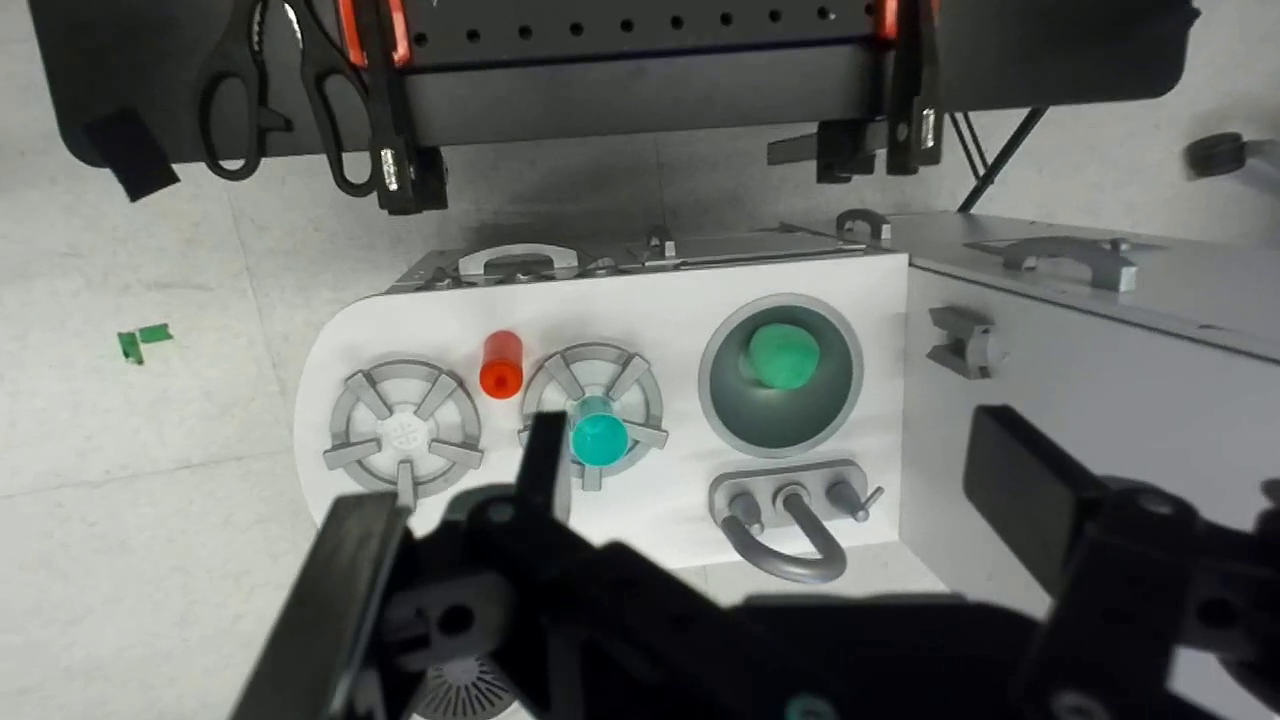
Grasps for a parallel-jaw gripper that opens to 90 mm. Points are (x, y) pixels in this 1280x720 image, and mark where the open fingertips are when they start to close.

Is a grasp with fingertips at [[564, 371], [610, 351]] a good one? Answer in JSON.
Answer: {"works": false, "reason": "finger_hits_object"}

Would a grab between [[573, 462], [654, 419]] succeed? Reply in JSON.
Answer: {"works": true}

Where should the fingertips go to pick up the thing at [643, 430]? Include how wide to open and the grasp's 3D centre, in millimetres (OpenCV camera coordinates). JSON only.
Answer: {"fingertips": [[579, 429], [630, 402]], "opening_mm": 52, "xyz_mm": [-32, 47, 637]}

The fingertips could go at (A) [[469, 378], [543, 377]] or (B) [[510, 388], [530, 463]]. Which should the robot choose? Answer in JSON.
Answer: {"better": "A", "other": "finger_hits_object"}

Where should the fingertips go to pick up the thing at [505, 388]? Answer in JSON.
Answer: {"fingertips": [[477, 353], [532, 389]]}

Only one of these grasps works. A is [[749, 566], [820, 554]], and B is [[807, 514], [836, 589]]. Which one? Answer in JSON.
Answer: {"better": "B", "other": "finger_hits_object"}

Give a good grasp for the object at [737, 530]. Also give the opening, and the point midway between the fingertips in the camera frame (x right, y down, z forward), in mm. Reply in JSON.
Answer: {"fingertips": [[786, 587], [789, 533]], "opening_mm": 49, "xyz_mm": [119, 163, 603]}

